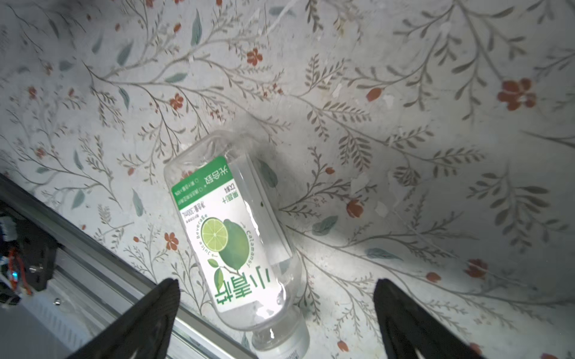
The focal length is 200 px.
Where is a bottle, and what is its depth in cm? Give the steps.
Pixel: (248, 262)
Edge pixels: (198, 267), (284, 234)
Span in the image = sqrt((284 - 198)^2 + (267 - 234)^2) = 92 px
Physical span ≈ 6.6 cm
Distance = focal length * physical span / span in the image = 200 * 6.6 / 92 = 14.3 cm
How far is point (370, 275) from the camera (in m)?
0.150
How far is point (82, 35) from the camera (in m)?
0.238
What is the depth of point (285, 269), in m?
0.135
